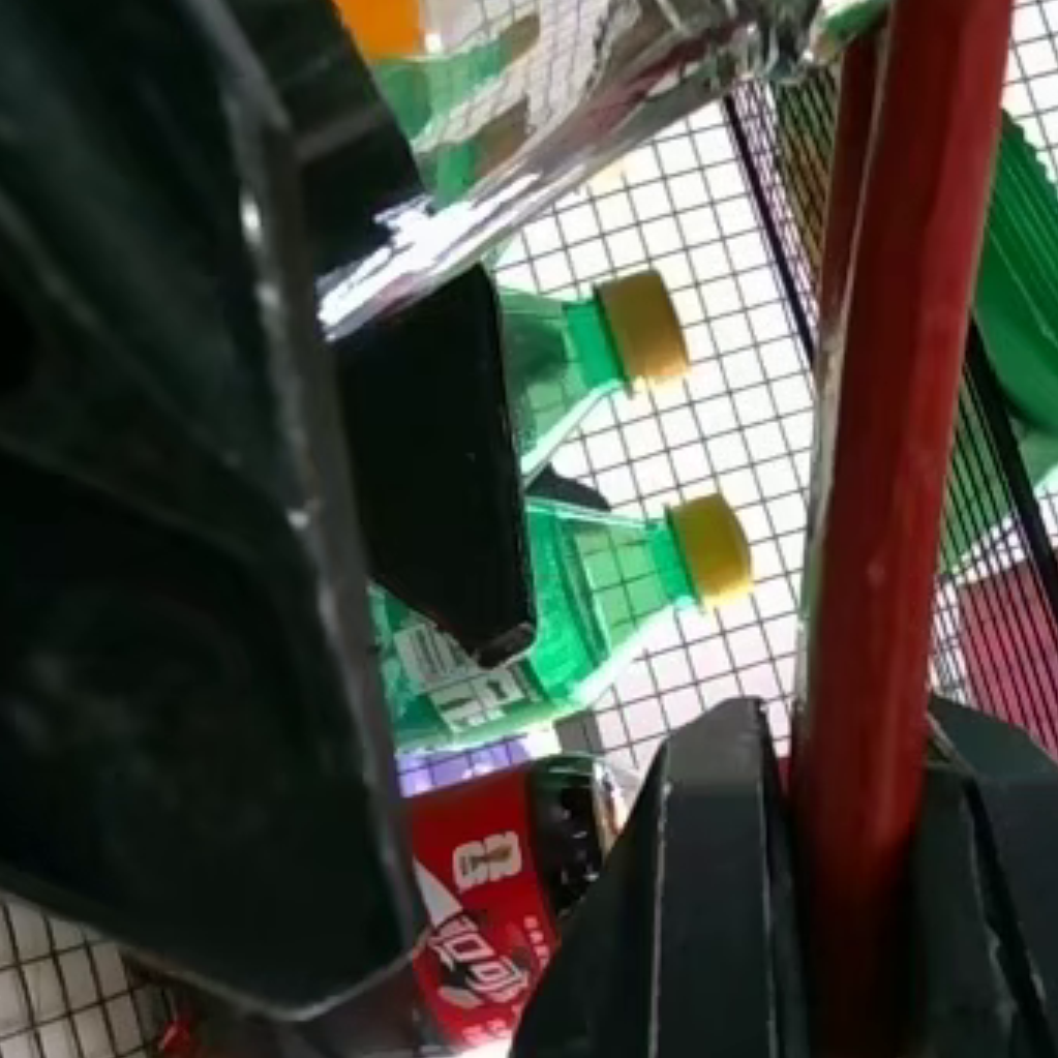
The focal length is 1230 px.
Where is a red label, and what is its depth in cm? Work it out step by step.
Position in the image: (485, 947)
Endpoints: (458, 787), (500, 1038)
Apparent span = √((500 − 458)² + (1038 − 787)²) = 254 px
True span ≈ 5.5 cm
Distance = focal length × true span ÷ apparent span = 1230 × 5.5 ÷ 254 = 26.6 cm
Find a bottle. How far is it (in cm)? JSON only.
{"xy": [609, 575], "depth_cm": 32.2}
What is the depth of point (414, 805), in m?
0.276
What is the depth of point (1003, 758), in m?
0.081
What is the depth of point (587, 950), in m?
0.068
